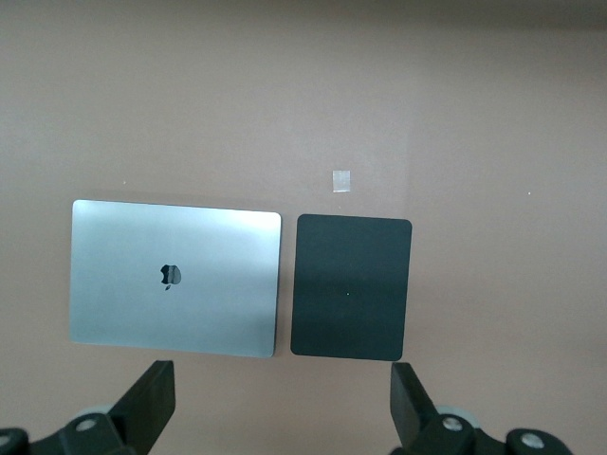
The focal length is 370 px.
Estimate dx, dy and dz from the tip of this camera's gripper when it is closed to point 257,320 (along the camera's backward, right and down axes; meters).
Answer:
(-0.369, -0.061, 0.067)

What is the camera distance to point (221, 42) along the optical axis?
518mm

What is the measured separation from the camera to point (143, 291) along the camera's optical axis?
53.7 cm

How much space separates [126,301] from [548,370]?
0.625m

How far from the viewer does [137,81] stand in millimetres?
526

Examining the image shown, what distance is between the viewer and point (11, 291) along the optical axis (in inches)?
21.70

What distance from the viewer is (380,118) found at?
0.517m

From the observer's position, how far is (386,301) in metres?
0.530

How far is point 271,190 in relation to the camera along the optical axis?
529 mm

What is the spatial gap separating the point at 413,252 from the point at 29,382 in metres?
0.612

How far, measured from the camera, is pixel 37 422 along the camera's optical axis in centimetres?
56.1

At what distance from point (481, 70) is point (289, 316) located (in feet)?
1.444

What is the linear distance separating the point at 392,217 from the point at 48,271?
1.693 feet

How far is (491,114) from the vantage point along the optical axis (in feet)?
1.676

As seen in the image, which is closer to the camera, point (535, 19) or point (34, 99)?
point (535, 19)

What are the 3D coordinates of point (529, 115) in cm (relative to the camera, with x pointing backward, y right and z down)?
(-50.9, 31.2, -16.3)

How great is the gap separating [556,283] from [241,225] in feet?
1.502

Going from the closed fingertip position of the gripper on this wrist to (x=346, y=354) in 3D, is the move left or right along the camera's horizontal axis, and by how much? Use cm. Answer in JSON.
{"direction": "right", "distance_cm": 6.9}

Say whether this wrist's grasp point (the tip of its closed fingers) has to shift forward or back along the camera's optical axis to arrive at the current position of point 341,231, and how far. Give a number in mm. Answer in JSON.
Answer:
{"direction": "forward", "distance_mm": 363}

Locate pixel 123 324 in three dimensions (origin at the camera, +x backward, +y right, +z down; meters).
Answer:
(-0.542, -0.271, 0.138)

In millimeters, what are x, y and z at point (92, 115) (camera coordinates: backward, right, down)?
(-532, -312, -170)

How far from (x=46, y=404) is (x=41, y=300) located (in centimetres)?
16.0

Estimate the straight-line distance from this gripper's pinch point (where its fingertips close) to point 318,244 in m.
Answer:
0.369
